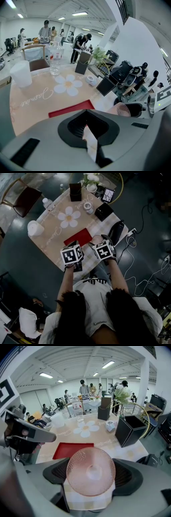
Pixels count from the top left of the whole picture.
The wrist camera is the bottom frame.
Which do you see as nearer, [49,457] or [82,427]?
[49,457]

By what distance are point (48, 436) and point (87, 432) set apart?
22.5cm

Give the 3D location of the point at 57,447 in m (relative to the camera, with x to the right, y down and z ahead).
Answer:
(-0.153, 0.085, 0.254)

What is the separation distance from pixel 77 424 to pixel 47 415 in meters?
3.384

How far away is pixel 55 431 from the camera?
392mm

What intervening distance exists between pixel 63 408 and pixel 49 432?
4888 mm

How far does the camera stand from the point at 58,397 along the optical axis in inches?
152.95

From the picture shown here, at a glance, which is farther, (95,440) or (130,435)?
(95,440)

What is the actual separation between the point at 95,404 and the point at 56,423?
5.457 ft

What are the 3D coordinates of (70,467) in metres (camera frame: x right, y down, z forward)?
(-0.025, 0.058, 0.071)

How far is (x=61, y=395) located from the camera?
384.2 centimetres

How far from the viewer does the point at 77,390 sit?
3703 millimetres

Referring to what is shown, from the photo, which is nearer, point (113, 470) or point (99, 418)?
point (113, 470)

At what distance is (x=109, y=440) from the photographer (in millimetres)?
233

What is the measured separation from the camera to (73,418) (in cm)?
49.1

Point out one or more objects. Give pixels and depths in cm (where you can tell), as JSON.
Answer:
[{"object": "cup", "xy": [90, 469]}, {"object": "red tray", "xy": [72, 450], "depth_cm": 23.6}, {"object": "black box", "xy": [131, 431], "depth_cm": 12.1}]

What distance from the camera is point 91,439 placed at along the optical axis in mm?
263

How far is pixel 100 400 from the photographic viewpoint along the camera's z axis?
161.3cm
